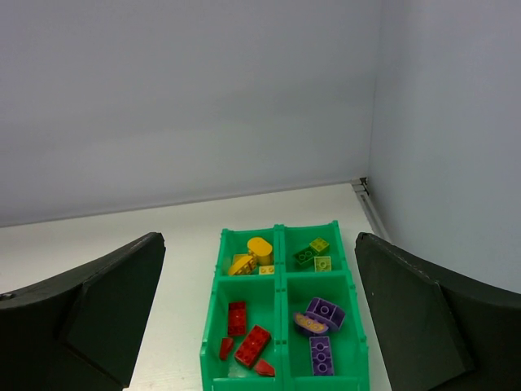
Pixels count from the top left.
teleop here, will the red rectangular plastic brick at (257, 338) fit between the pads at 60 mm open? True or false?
true
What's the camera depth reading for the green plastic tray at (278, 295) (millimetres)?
About 528 mm from the camera.
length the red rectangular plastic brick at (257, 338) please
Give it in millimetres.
It's 62 mm long.
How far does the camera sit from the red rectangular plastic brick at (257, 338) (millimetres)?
Somewhere near 532 mm.
